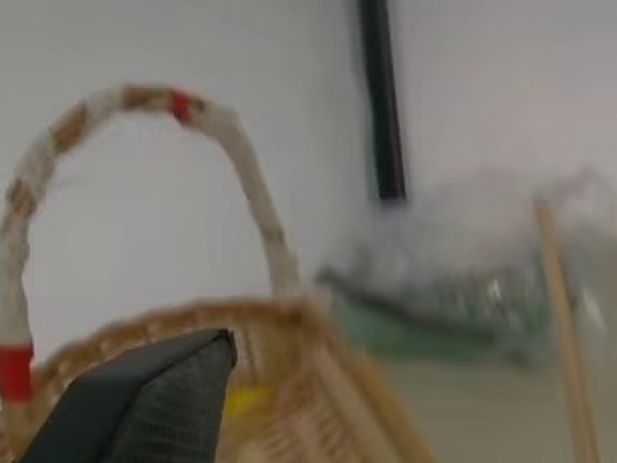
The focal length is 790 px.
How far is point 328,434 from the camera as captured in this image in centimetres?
41.3

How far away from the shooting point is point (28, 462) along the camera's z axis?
70 mm

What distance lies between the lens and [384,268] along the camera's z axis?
641mm

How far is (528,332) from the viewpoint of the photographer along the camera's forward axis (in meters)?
0.56

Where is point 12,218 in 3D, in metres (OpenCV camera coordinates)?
(-0.129, -0.005, 0.376)

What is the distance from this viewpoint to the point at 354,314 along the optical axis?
23.58 inches

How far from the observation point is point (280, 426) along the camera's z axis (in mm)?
389

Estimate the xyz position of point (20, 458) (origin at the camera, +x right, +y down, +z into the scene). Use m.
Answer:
(-0.025, 0.020, 0.071)

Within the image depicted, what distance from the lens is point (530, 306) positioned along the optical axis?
0.57 meters

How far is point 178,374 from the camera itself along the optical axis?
8.7 cm

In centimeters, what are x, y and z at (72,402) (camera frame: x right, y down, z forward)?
(-2.2, 1.6, 7.8)

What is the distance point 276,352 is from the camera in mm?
509
